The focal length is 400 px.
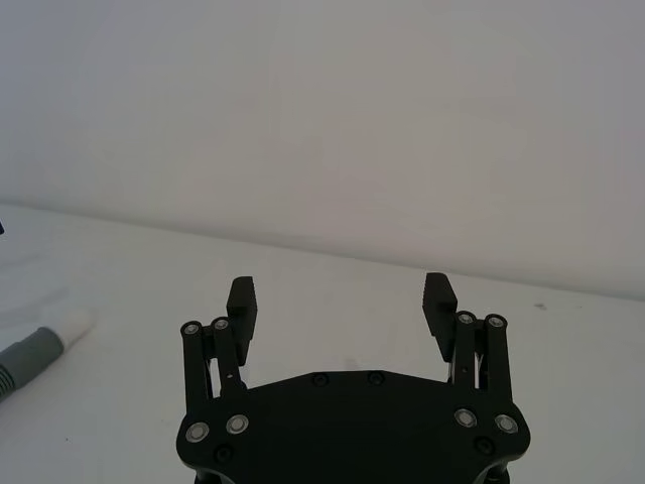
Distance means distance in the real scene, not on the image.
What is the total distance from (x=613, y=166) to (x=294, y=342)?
12.30 inches

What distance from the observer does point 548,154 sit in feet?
1.139

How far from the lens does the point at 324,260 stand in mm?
400

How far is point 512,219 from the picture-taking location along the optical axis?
0.381 m

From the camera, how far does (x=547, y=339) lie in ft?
1.068

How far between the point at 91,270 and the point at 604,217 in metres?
0.479

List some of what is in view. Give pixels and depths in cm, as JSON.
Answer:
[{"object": "grey cuff", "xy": [29, 354], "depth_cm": 26.2}, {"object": "white sleeve", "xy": [78, 325], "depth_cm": 30.8}]

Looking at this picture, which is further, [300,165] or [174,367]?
[300,165]

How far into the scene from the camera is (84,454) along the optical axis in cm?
22.7

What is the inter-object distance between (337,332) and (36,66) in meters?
0.401

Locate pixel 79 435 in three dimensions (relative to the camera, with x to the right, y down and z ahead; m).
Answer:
(-0.148, 0.116, 0.236)

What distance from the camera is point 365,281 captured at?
0.372 metres

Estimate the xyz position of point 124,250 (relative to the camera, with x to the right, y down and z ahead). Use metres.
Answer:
(-0.201, 0.009, 0.396)

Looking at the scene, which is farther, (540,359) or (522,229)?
(522,229)

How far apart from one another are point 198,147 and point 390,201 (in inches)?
8.05

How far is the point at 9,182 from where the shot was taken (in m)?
0.479

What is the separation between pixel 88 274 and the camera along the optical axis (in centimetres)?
36.0

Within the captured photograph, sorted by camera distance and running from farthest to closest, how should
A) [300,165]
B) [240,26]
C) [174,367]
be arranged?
[300,165]
[240,26]
[174,367]
